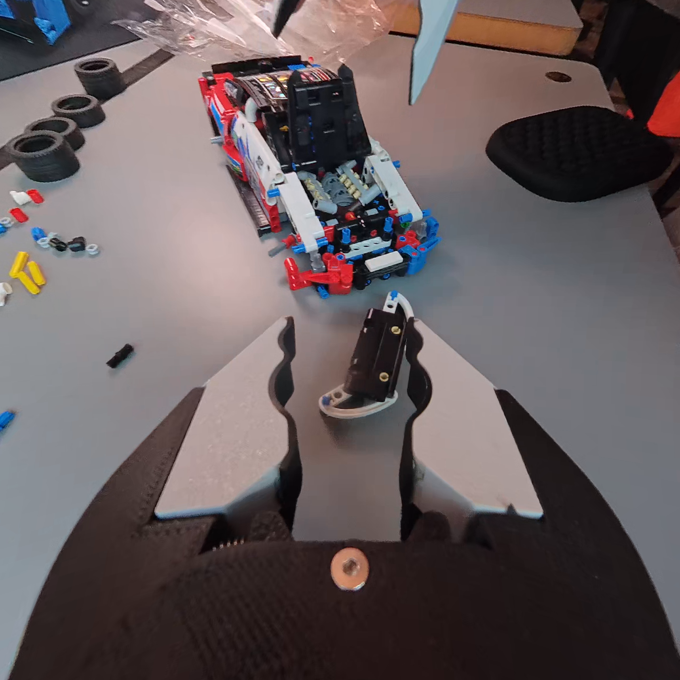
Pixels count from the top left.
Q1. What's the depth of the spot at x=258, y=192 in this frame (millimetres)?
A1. 260 millimetres

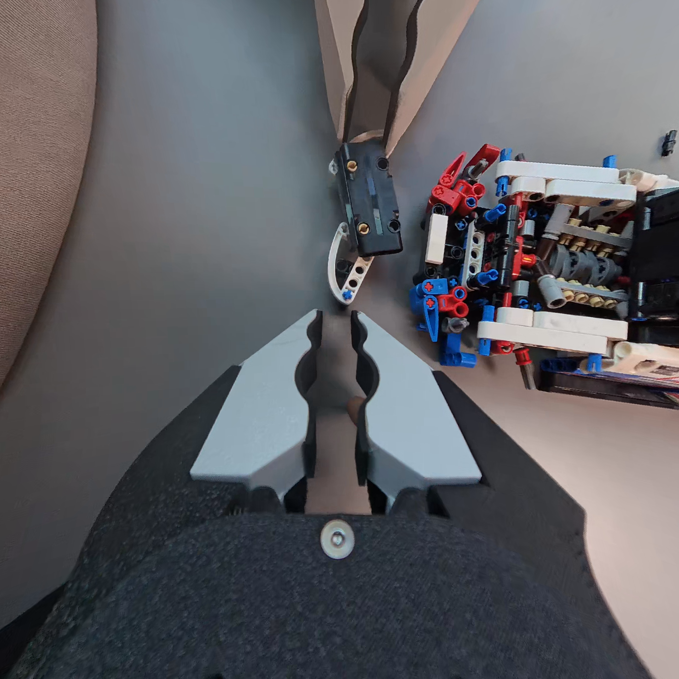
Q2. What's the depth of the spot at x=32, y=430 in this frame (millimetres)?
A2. 134 millimetres

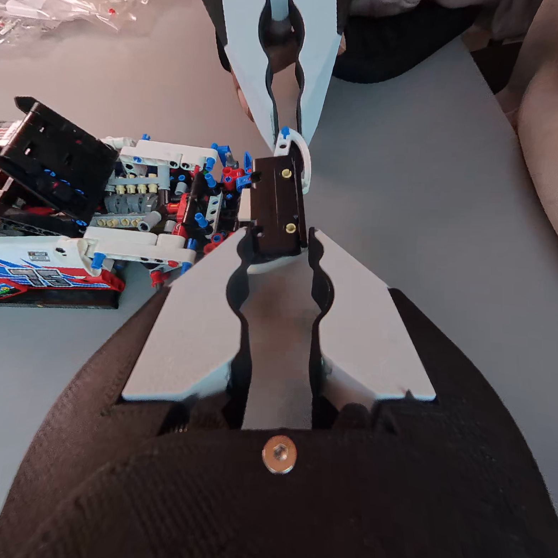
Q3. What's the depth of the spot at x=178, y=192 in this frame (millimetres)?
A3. 193 millimetres

